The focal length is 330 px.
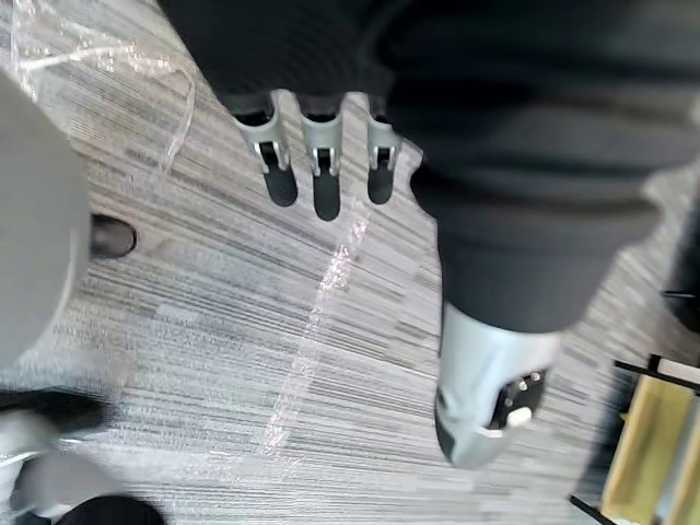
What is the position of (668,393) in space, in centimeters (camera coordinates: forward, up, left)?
(108.3, -39.9, -101.6)

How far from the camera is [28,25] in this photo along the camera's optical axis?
0.385 metres

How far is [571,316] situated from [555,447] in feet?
4.277

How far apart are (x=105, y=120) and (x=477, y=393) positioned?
0.549 metres

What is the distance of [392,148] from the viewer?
0.149m

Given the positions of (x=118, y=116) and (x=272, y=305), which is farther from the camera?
(x=272, y=305)

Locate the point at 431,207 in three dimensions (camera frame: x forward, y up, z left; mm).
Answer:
(100, 20, -22)

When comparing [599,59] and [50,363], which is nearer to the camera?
[599,59]

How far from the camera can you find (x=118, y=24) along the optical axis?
42.9 cm

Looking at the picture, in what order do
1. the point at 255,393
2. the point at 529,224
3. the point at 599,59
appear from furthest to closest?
the point at 255,393 → the point at 529,224 → the point at 599,59

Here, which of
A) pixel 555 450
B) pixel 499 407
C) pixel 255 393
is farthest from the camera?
pixel 555 450

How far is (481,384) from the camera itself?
126mm

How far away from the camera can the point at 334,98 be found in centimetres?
12.3

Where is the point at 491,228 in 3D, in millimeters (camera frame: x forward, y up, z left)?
(92, 12, -37)

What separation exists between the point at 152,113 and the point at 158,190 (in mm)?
105

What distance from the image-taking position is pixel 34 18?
1.266 ft

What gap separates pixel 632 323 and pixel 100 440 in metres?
1.661

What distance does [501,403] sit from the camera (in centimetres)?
12.7

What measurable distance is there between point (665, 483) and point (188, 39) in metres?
1.528

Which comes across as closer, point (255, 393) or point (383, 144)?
point (383, 144)

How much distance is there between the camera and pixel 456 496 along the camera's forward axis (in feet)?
2.941

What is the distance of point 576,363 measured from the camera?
3.666ft

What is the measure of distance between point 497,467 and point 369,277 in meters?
0.731
